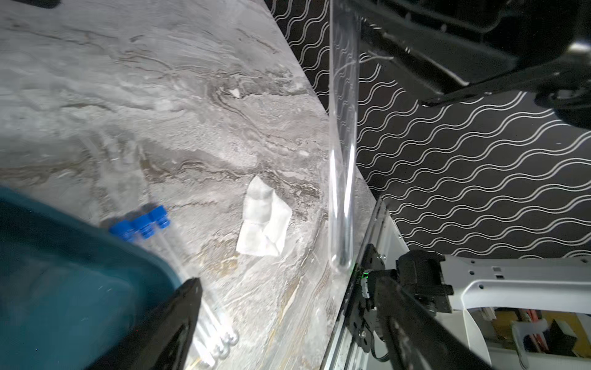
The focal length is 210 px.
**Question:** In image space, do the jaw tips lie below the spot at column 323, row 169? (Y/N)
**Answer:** Y

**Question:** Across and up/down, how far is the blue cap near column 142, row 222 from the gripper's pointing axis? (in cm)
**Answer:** left: 14.3 and down: 4.0

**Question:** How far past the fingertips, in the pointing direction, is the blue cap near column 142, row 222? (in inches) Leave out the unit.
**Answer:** 3.8

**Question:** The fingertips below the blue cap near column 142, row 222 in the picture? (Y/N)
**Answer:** Y

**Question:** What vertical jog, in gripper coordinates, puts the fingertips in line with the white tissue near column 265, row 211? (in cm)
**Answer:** down: 10.2

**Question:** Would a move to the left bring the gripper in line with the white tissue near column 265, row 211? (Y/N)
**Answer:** Y

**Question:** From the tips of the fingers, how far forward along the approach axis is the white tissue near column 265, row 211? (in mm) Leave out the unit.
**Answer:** 199

